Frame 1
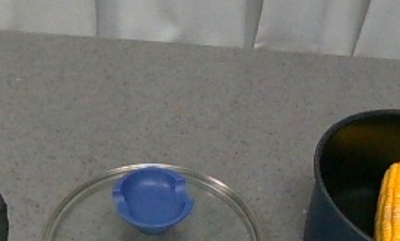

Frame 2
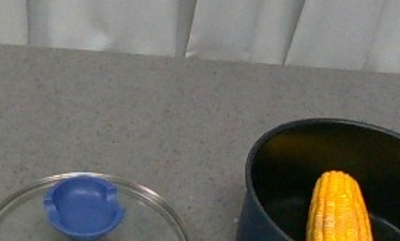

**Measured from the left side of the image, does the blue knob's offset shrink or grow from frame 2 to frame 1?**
grow

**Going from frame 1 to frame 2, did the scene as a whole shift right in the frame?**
no

